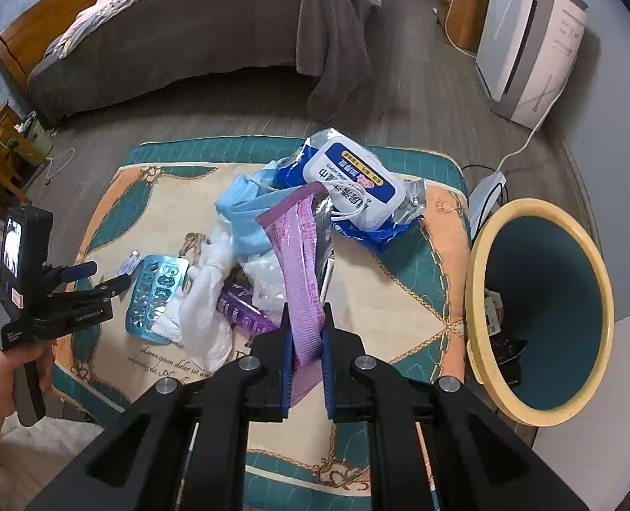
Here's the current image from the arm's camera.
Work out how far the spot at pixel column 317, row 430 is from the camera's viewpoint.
Estimated at 0.193 meters.
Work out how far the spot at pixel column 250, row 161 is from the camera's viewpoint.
Estimated at 0.312 meters.
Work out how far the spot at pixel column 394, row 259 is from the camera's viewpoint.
Estimated at 0.251 meters.
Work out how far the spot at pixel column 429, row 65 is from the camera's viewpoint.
Estimated at 0.819 meters.
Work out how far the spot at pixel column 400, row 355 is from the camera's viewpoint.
Estimated at 0.212 meters.
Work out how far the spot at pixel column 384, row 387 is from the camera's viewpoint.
Estimated at 0.067 meters.
